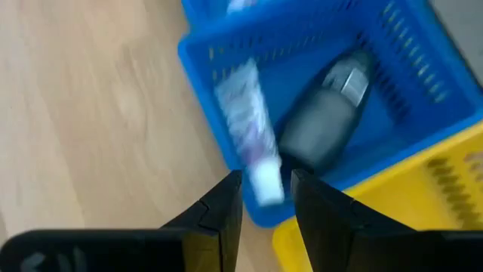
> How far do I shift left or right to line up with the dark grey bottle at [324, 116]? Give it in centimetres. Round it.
4 centimetres to the right.
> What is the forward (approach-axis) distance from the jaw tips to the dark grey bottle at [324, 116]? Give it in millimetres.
51 millimetres.
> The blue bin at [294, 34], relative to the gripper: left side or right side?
Right.
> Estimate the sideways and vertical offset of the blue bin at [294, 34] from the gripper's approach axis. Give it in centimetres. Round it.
3 centimetres to the right; 6 centimetres up.
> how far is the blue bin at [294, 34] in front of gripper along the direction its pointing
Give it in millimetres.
94 millimetres.
